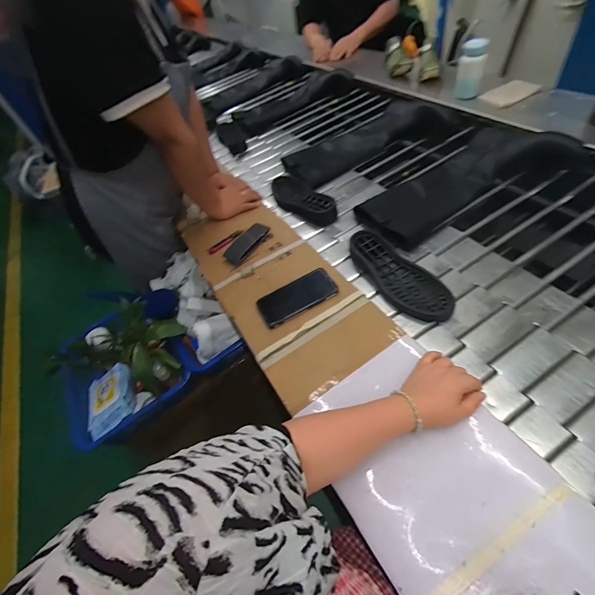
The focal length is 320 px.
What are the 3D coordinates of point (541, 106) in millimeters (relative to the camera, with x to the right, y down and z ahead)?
(721, -566, 937)

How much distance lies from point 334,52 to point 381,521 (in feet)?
5.739

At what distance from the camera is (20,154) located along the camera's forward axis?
2.022 m

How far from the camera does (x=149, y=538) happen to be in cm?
16.3

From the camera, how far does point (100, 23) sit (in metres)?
0.709

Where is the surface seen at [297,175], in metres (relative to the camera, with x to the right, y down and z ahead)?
(0.001, -0.379, 0.984)

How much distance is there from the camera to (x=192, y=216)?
0.927 metres

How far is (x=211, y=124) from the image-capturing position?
1.343 metres

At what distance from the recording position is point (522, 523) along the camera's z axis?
383 mm

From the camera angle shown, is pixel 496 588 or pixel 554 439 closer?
pixel 496 588

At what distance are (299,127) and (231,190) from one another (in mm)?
529

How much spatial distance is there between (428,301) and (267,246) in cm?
38.6

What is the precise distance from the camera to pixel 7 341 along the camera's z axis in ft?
5.163

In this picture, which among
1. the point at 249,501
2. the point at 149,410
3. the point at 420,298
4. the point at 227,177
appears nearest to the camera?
the point at 249,501

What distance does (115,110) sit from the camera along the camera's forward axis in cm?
55.5

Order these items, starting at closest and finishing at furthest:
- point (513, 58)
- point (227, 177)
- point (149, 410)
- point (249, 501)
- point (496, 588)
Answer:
point (249, 501), point (496, 588), point (149, 410), point (227, 177), point (513, 58)

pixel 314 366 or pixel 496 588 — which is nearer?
pixel 496 588

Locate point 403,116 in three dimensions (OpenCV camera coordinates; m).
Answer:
(0.329, -0.560, 0.979)

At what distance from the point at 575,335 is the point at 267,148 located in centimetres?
106.1

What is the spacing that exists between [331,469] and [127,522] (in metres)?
0.294

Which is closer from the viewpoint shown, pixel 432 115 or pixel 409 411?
pixel 409 411

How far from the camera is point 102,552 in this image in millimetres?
155

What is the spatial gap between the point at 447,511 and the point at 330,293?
39.3 centimetres
